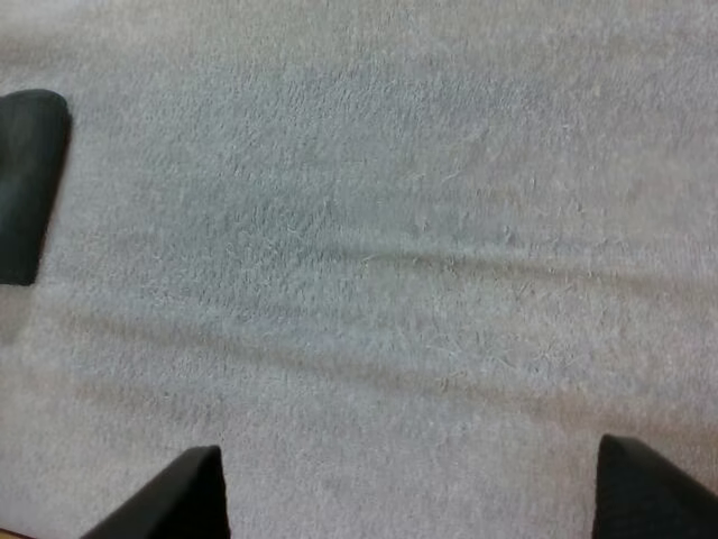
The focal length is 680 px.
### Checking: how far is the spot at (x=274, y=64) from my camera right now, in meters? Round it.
0.44 m

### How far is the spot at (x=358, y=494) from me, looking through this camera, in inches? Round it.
14 in

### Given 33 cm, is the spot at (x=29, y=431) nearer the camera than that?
no

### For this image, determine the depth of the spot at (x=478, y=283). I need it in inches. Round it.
14 in

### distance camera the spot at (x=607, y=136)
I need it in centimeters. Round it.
36 cm

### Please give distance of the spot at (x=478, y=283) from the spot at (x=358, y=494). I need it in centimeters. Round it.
13 cm

